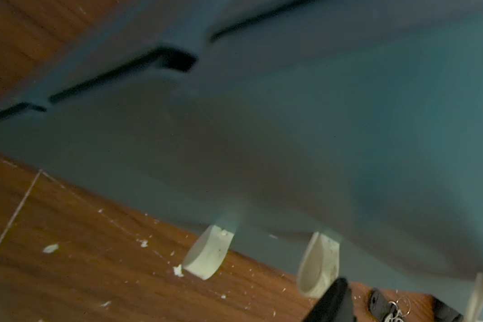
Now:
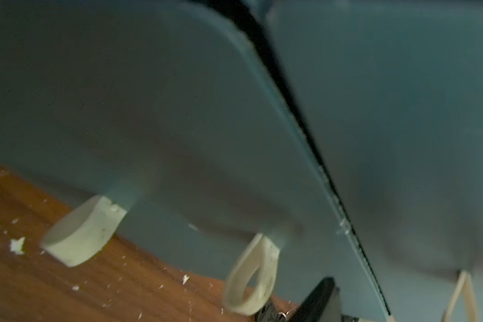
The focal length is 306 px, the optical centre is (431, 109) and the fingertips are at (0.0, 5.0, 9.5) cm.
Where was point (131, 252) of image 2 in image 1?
[255, 265]
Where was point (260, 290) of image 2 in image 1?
[324, 277]
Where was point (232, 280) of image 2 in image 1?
[302, 272]
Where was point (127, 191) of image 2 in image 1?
[230, 219]
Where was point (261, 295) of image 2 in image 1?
[327, 281]
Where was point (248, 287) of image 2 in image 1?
[317, 276]
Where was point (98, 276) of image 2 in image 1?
[236, 286]
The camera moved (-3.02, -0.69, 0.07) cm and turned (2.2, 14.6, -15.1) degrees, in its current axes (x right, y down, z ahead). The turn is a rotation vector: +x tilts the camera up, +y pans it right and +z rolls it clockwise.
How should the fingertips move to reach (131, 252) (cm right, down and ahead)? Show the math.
Match in image 1: (255, 265)
Lens distortion: small, but non-square pixels can throw off triangulation
Estimated depth: about 17.5 cm
Right of the camera: about -17.3 cm
Down from the camera: about 7.6 cm
From the fingertips = (right, down, depth) - fingertips = (-17.3, 7.6, 17.5) - (0.0, 5.0, 9.5) = (-17.3, 2.6, 8.0) cm
Is that point where the fingertips would close? no
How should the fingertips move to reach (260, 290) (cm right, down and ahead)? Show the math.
Match in image 1: (324, 277)
Lens distortion: small
Corrected for the turn = (324, 277) rotated by (-2.2, -14.6, 15.1) degrees = (170, 270)
Disparity in x = 170 - 260 = -90 px
Pixels from centre = 170 - 431 = -261 px
Depth = (focal length * move right - pixels from centre * move ahead) / disparity = (306 * (-3.02) - (-261) * 0.07) / (-90) = (-924.12 - (-18.27)) / (-90) = -905.85 / (-90) = 10.1 cm
Right of the camera: about -5.7 cm
Down from the camera: about 5.6 cm
From the fingertips = (right, down, depth) - fingertips = (-5.7, 5.6, 10.1) - (0.0, 5.0, 9.5) = (-5.7, 0.6, 0.6) cm
Is that point where the fingertips would close? no
